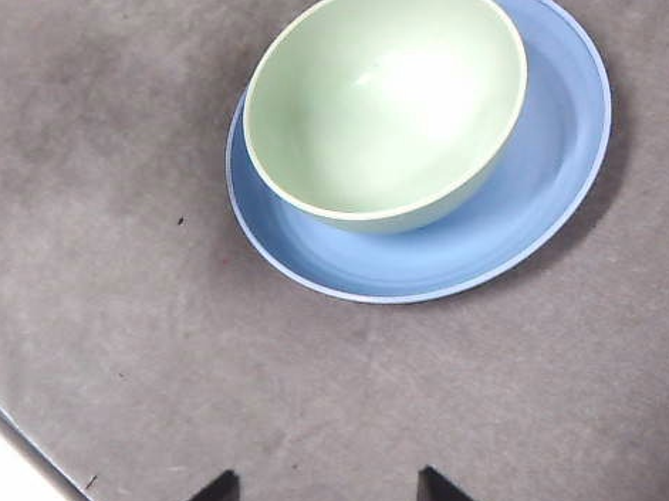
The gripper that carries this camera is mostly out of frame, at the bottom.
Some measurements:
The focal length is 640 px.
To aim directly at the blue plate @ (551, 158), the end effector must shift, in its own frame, up.
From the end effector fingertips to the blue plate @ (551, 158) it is 261 mm.
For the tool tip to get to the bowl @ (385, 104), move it 33 mm to the right, 64 mm up and 279 mm forward.
